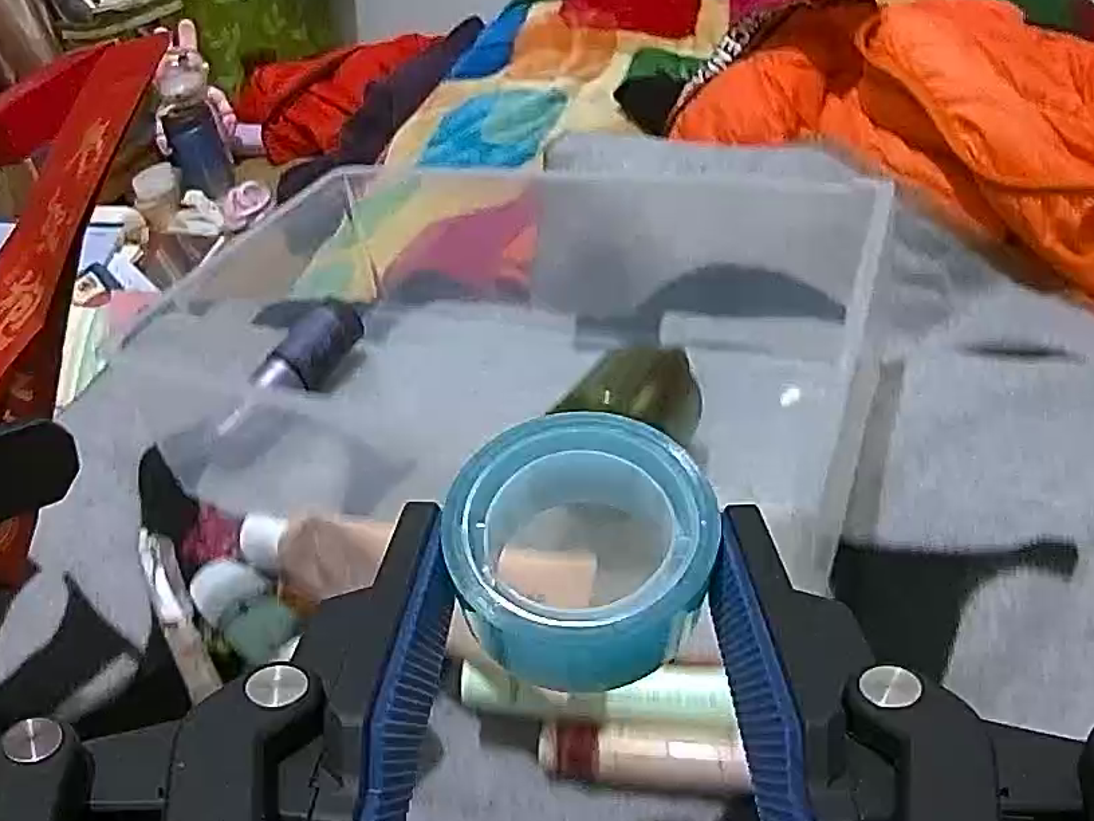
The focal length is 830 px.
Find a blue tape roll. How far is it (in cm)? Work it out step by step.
Pixel: (577, 455)
Opposite edges: (460, 598), (714, 499)
Apparent size = √((714 − 460)² + (598 − 499)²) = 273 px
Real size ≈ 3.8 cm
Distance from the camera = focal length × real size ÷ apparent size = 830 × 3.8 ÷ 273 = 11.6 cm
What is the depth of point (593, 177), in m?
0.334
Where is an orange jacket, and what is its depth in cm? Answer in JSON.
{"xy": [1046, 140], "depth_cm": 43.4}
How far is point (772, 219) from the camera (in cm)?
30.9
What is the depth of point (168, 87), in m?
1.173
